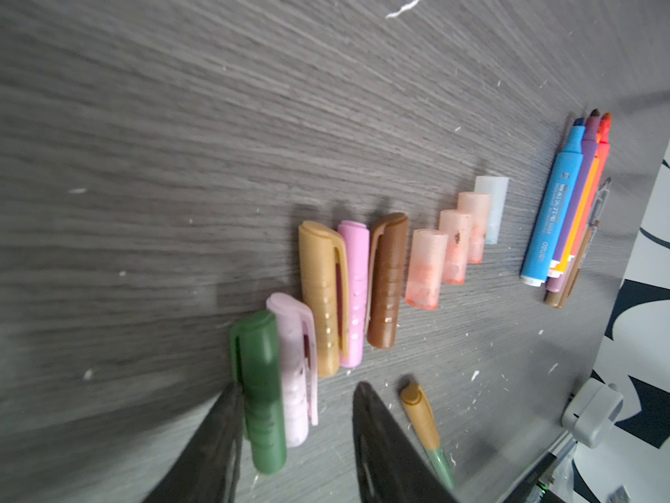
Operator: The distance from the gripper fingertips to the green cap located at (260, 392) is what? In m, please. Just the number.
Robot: 0.012
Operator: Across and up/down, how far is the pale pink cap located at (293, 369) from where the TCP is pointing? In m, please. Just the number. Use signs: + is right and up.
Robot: (0.000, 0.004)
